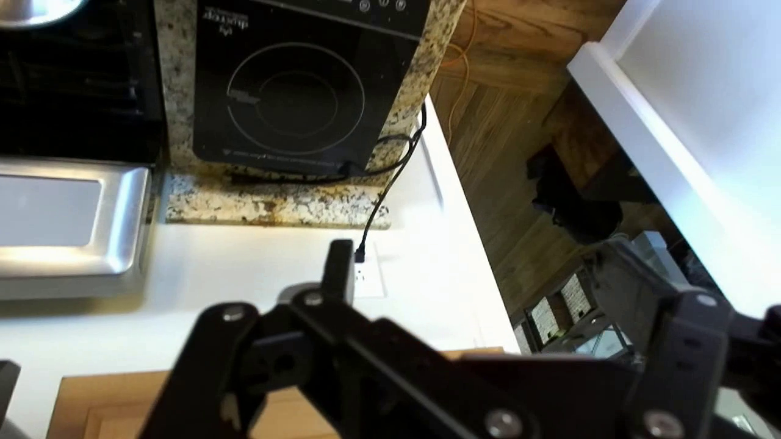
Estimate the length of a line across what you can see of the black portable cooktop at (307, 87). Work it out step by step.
True size ≈ 29.8 cm
Opposite edges: (196, 87), (399, 87)
Apparent size = 399 − 196 = 203 px
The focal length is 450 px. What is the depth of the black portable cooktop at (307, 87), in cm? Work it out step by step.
Depth = focal length × true size / apparent size = 450 × 29.8 / 203 = 66.1 cm
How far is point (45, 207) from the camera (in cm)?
58.9
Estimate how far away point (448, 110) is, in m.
2.147
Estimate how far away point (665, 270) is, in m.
3.488
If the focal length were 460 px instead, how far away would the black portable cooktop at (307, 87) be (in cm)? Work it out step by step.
Depth = focal length × true size / apparent size = 460 × 29.8 / 203 = 67.5 cm
